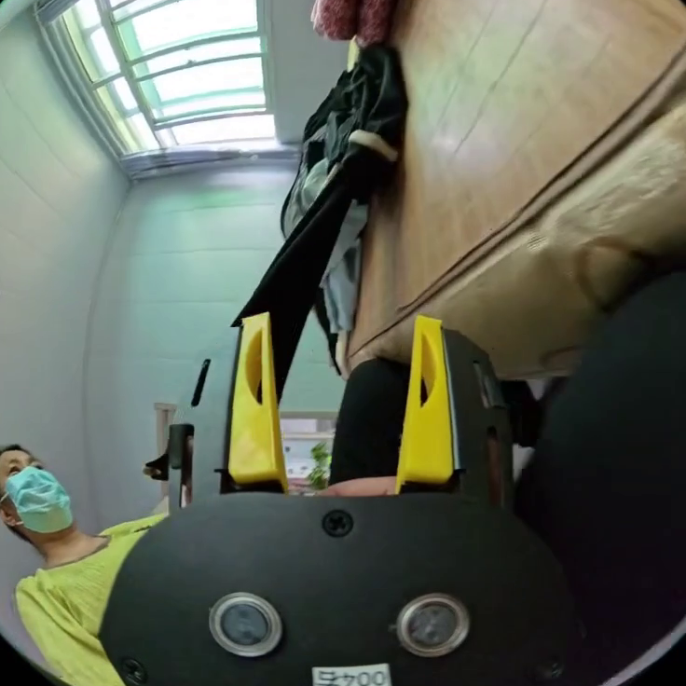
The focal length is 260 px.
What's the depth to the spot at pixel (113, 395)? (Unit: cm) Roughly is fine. Around 247 centimeters
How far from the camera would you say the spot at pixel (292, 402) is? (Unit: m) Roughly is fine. Around 2.63 meters
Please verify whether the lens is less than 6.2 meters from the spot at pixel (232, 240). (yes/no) Yes
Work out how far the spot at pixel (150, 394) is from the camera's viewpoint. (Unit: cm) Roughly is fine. Around 250 centimeters
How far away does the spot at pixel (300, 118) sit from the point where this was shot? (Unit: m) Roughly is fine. Around 2.18 meters
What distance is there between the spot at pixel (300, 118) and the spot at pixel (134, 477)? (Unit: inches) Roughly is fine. Around 182 inches
